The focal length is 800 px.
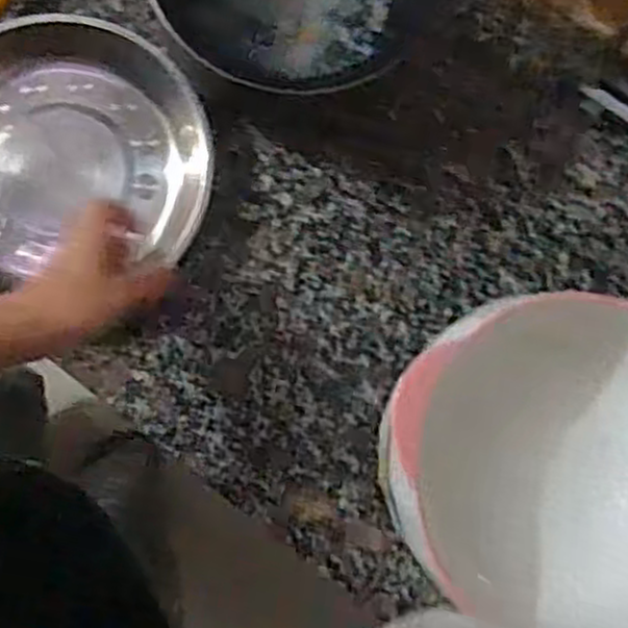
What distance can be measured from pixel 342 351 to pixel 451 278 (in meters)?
0.104

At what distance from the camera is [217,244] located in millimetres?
615

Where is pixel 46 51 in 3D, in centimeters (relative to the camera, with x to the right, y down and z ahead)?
(-21.1, -20.6, 59.0)

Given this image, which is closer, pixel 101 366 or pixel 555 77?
pixel 101 366

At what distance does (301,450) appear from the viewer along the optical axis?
2.009ft

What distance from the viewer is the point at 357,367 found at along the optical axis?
2.050 ft

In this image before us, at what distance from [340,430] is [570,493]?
15.5 centimetres

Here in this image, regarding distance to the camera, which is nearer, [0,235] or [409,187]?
[0,235]

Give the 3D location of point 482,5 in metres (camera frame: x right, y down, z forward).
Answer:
(0.139, -0.258, 0.665)

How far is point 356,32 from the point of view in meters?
0.615

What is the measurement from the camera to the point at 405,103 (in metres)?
0.646

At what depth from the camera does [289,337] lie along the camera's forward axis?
0.618 m

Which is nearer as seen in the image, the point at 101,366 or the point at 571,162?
the point at 101,366

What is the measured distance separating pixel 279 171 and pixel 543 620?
0.344 m

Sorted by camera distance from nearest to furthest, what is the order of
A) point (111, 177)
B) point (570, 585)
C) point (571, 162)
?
point (570, 585)
point (111, 177)
point (571, 162)

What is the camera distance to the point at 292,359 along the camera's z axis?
0.617m

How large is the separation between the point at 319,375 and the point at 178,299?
12.0cm

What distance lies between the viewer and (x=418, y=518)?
1.562 ft

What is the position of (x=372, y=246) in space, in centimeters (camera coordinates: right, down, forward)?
(4.3, -5.5, 63.5)

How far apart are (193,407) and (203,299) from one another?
80 mm

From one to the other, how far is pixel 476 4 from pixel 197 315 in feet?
1.136

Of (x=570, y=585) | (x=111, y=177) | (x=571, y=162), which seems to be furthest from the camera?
(x=571, y=162)

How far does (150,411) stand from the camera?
0.593 m
